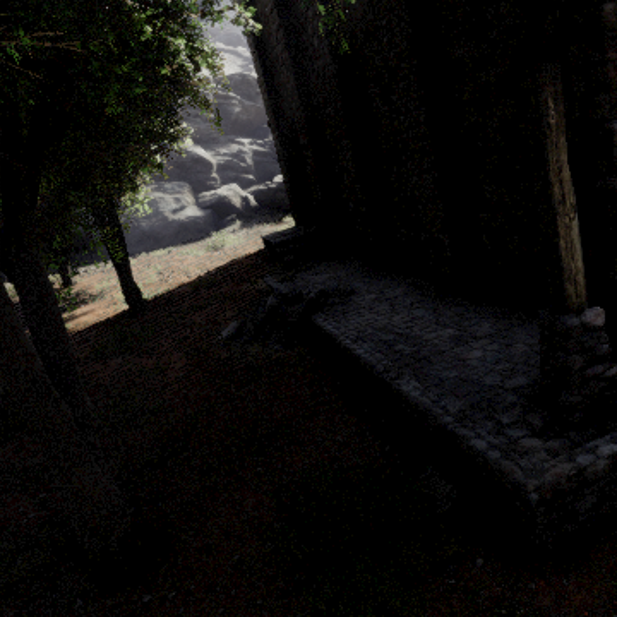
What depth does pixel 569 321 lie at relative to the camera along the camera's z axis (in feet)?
19.1

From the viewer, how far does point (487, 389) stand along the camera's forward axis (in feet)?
24.3

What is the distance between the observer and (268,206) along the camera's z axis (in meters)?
32.7

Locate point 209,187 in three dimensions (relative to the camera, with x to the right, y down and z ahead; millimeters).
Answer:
(-5871, -7349, 34204)

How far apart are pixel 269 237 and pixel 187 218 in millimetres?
9195

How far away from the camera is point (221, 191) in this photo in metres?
32.5

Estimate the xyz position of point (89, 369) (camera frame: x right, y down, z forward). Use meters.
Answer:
(-5.34, 1.52, 14.12)

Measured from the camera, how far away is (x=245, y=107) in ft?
127

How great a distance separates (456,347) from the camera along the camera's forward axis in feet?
30.0

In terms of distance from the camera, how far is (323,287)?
1492 cm

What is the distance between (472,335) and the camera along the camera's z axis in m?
9.48

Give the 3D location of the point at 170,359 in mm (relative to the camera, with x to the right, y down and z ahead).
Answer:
(-3298, 1244, 13711)

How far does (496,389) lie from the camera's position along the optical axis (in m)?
7.33
